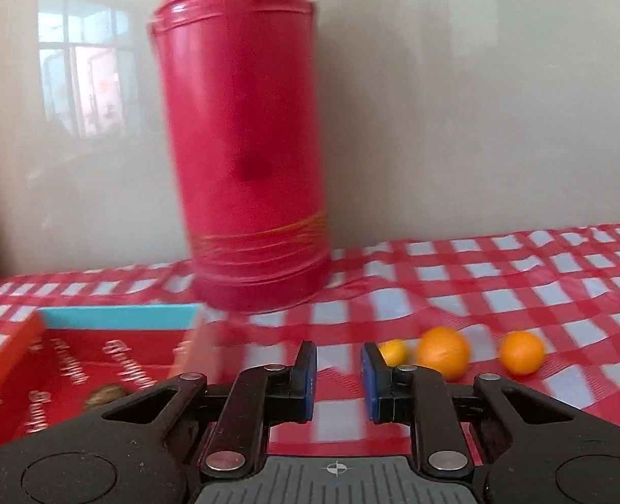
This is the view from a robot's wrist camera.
**I want to know how far the surface at column 45, row 411 is from the camera. Round it.**
~0.23 m.

**How far into the scene is the surface at column 371, row 65, counting from the camera? Round it.**
~0.39 m.

**please estimate depth for the surface at column 73, row 151
Round it.**
~0.44 m.

**Guess how far the surface at column 343, row 31 is from the lens. Round it.**
~0.38 m.

**How far from the camera would you say the surface at column 379, row 223 is? Round it.**
~0.46 m.

**distance the surface at column 69, row 353 and the surface at column 343, row 31
Round it.**
~0.43 m.

